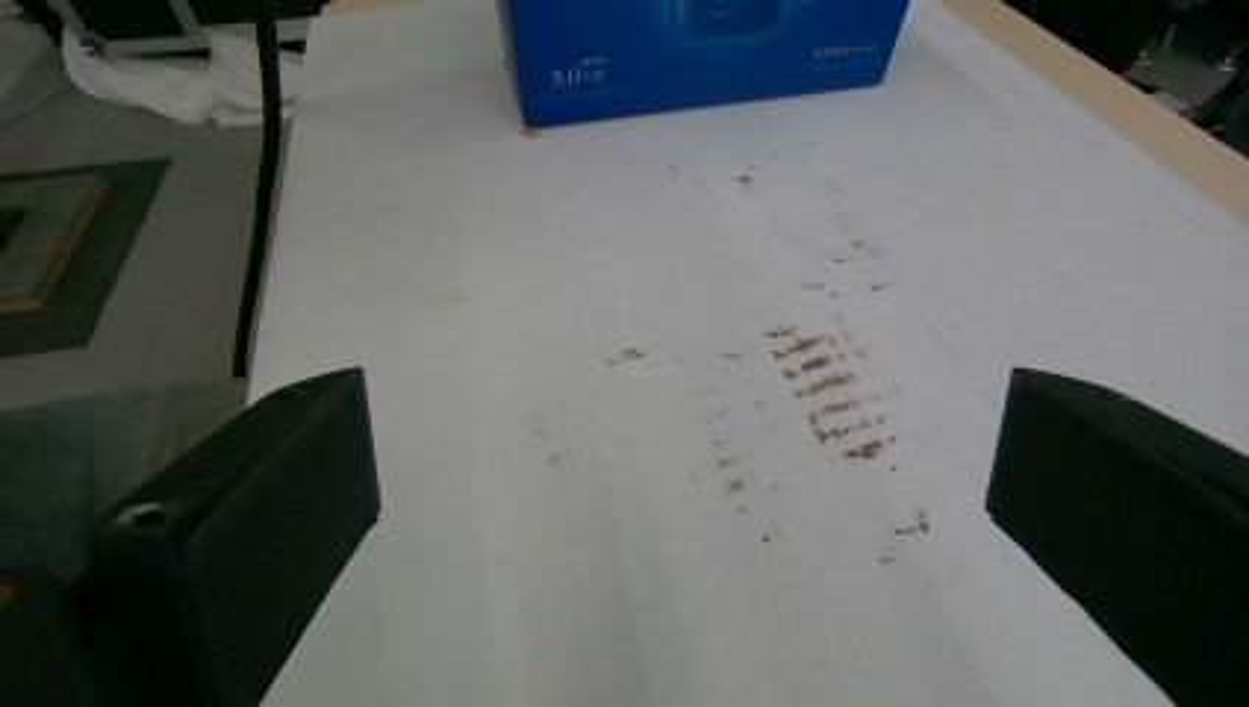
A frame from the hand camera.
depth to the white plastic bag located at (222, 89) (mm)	1626
